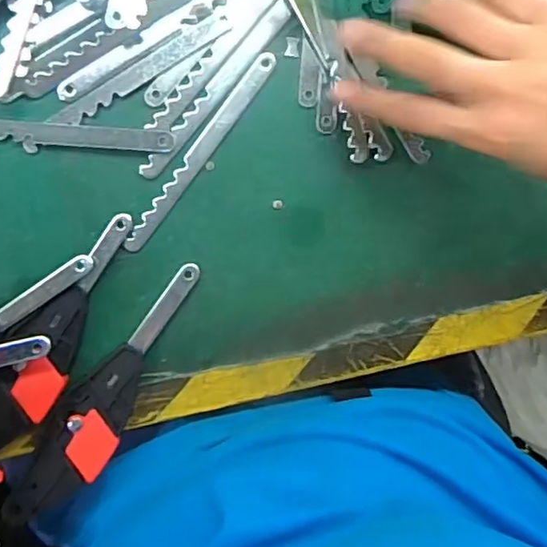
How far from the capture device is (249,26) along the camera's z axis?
1.148 ft

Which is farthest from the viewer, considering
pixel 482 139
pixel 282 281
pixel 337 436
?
pixel 282 281

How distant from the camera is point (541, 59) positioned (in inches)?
11.18

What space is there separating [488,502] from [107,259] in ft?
0.820

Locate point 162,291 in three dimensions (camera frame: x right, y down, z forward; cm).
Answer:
(-7.0, 1.1, 35.9)

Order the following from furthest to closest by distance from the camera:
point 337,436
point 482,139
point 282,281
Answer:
point 282,281 → point 337,436 → point 482,139

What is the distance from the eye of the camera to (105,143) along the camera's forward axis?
0.342 metres

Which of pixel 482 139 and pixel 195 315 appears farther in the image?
pixel 195 315

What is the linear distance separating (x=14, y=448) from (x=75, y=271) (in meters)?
0.119

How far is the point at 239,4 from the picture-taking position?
34.6 cm

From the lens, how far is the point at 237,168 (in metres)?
0.358

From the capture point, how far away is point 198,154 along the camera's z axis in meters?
0.353

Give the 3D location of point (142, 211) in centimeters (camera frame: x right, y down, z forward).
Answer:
(-8.2, -3.8, 35.2)

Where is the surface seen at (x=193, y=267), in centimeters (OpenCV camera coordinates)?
(-5.0, -0.4, 35.8)

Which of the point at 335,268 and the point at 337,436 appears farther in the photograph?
the point at 335,268

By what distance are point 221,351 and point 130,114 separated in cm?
15.8

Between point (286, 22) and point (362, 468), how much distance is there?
0.263 meters

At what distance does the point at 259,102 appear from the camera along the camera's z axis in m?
0.356

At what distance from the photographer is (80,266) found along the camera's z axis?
339 mm

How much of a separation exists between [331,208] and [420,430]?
145 mm

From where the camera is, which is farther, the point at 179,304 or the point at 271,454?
the point at 179,304

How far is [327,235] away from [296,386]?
10.0 centimetres

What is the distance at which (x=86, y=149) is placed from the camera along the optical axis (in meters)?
0.344
